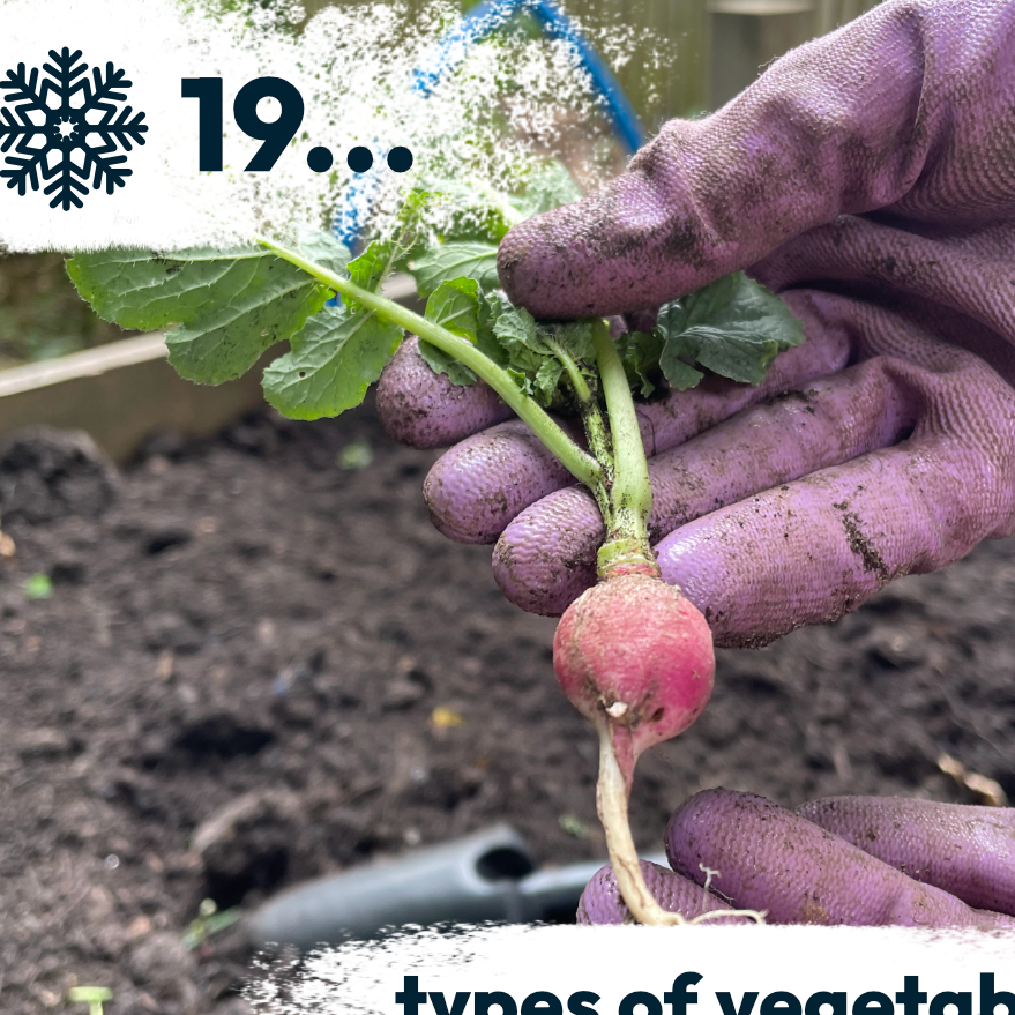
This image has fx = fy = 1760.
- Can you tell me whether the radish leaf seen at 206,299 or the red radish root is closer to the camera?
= red radish root
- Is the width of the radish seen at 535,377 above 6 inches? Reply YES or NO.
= NO
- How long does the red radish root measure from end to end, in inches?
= 2
